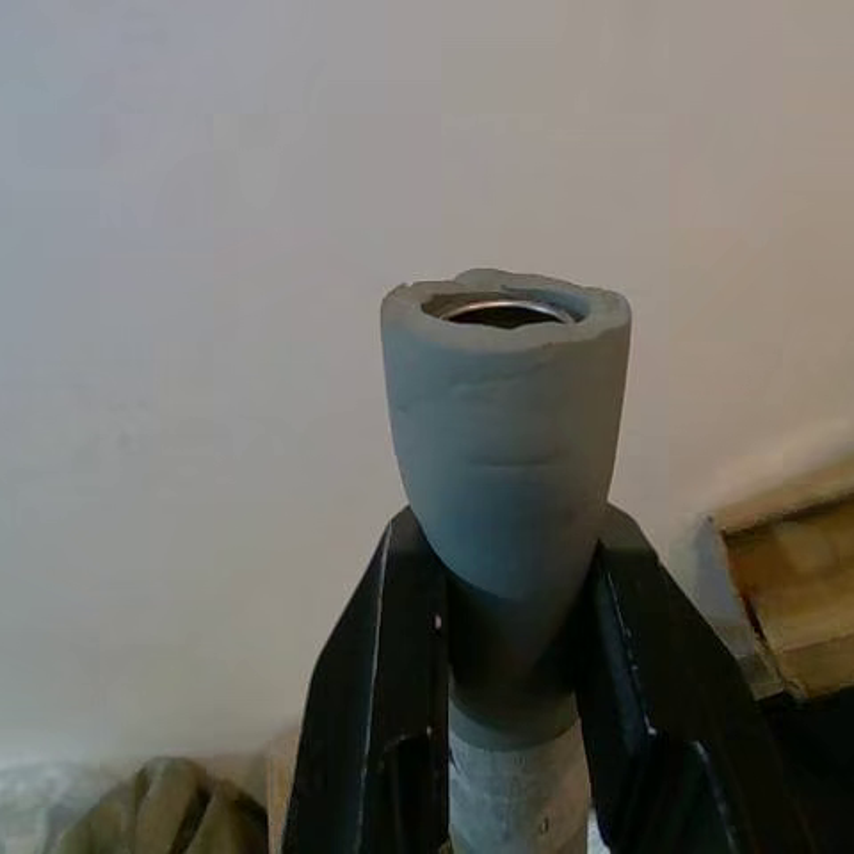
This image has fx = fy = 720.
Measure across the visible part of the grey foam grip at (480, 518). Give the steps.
True size ~ 5.3 cm
Edge pixels: (456, 704), (512, 274)
Apparent size = sqrt((512 - 456)**2 + (704 - 274)**2) = 434 px
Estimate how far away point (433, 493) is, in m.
0.072
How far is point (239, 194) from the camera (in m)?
0.422
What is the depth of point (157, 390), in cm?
49.1
